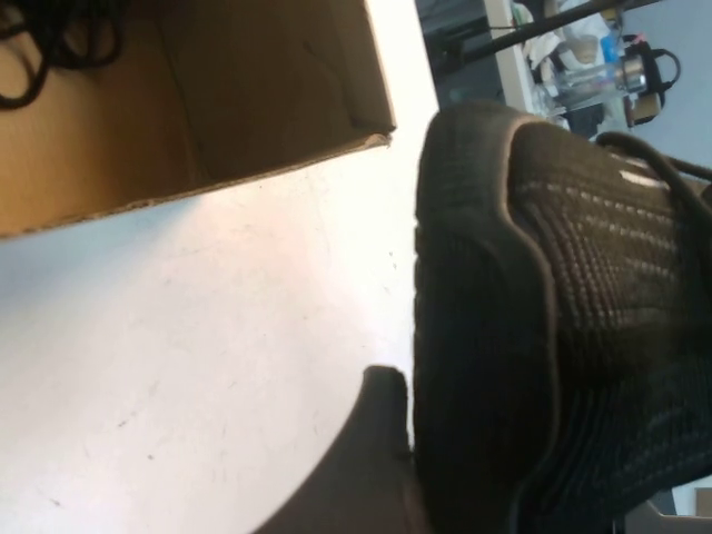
[INFO] estimated depth of pixel (x=507, y=408): 0.095 metres
[INFO] camera range to pixel (x=681, y=322): 0.109 metres
[INFO] distance camera to pixel (x=437, y=266): 0.099 metres
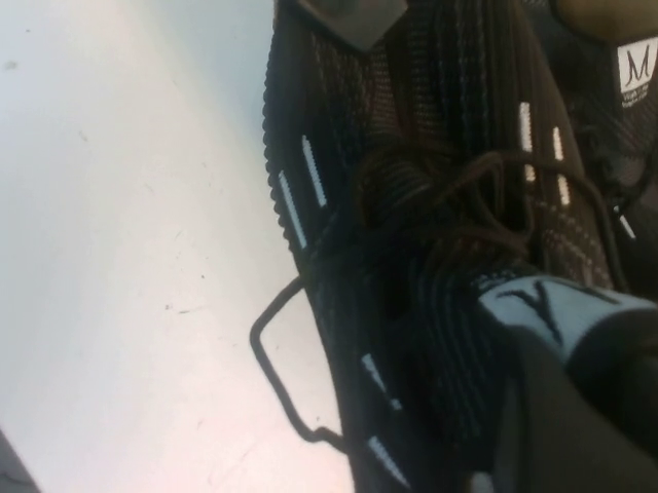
[INFO] estimated depth of pixel (x=254, y=185): 0.450 metres
[INFO] camera range to pixel (x=572, y=41): 0.408 metres
[INFO] distance camera to pixel (x=638, y=363): 0.101 metres
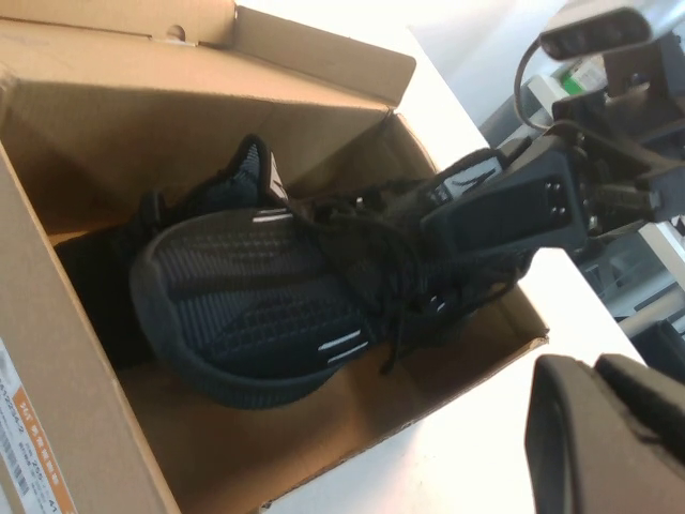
[INFO] estimated depth of pixel (x=536, y=202): 0.301 metres
[INFO] camera range to pixel (x=97, y=96): 0.317 metres
[INFO] distance camera to pixel (x=178, y=344): 0.283 metres
